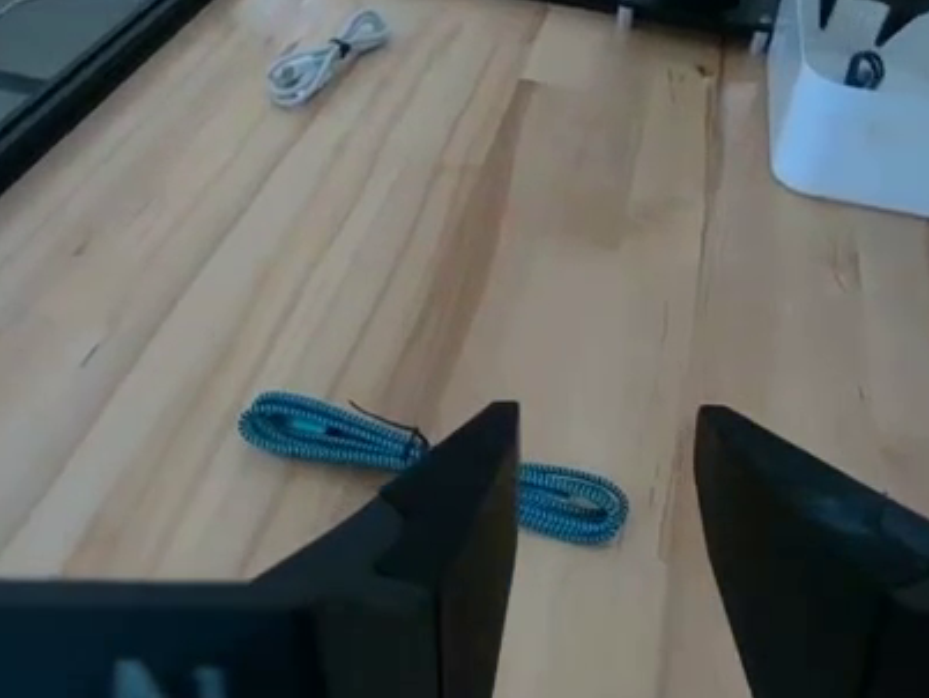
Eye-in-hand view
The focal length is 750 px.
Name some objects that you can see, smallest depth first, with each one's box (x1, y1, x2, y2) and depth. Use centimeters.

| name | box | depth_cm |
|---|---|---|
| blue cable bundle | [238, 391, 629, 545] | 31.1 |
| white cable bundle | [266, 9, 391, 109] | 49.3 |

